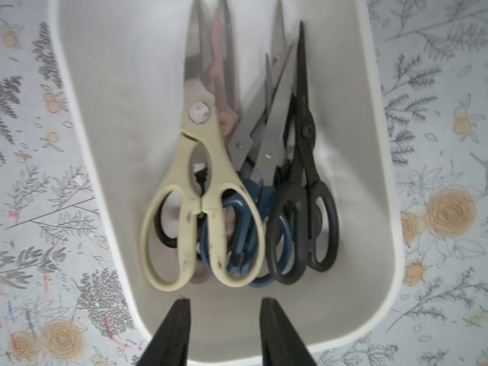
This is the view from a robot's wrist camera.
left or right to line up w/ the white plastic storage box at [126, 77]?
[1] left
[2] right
1
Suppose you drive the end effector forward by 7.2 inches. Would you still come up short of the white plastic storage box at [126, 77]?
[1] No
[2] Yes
1
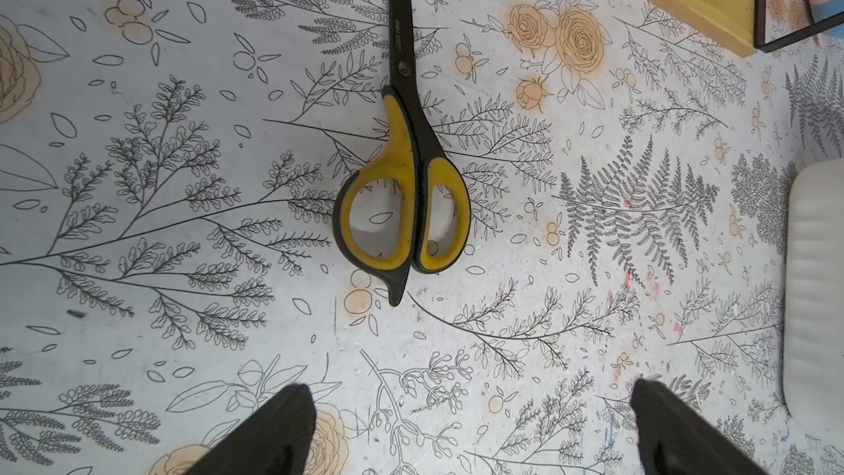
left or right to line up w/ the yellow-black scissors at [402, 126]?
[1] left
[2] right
1
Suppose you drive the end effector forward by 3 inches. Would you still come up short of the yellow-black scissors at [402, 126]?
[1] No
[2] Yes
2
